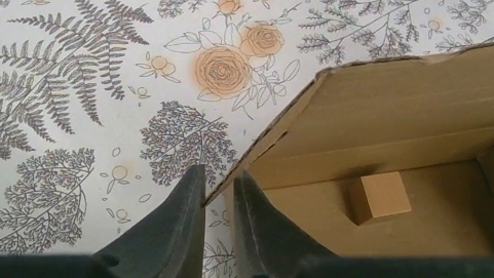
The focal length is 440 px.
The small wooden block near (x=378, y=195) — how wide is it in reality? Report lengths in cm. 3.3 cm.
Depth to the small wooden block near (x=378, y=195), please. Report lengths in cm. 26.0 cm.
